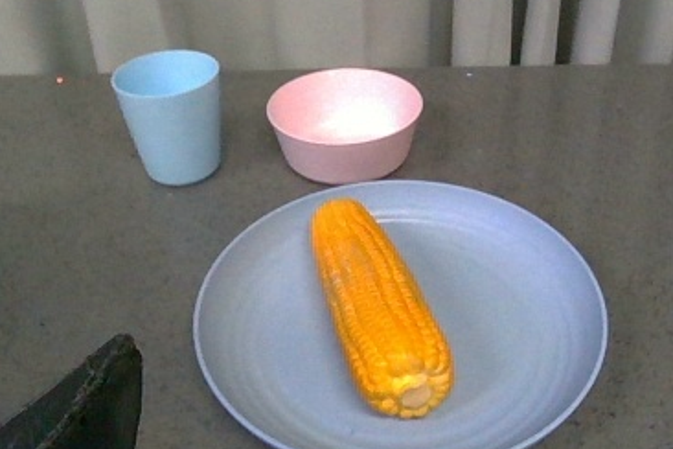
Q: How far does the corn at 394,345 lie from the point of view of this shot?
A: Maybe 350 millimetres.
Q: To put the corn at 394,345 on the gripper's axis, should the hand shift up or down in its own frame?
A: You'd move down.
